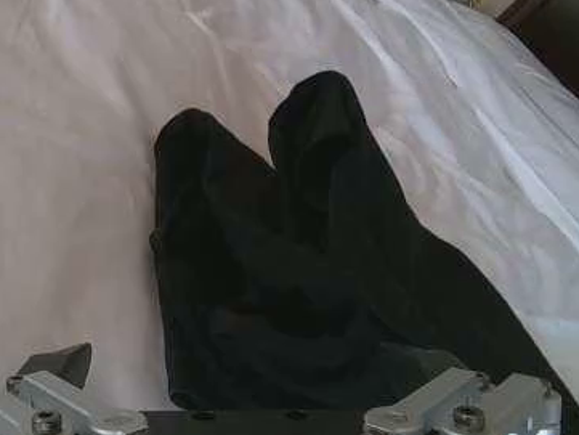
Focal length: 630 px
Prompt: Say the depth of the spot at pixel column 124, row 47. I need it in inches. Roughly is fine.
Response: 15

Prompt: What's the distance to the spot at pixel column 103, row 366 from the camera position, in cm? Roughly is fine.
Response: 23

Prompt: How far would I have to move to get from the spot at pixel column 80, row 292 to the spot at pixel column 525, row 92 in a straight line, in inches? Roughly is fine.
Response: 43

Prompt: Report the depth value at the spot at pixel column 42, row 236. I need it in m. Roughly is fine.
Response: 0.24

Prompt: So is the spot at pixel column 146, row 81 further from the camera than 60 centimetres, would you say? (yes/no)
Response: No

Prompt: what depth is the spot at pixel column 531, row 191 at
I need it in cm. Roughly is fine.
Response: 92

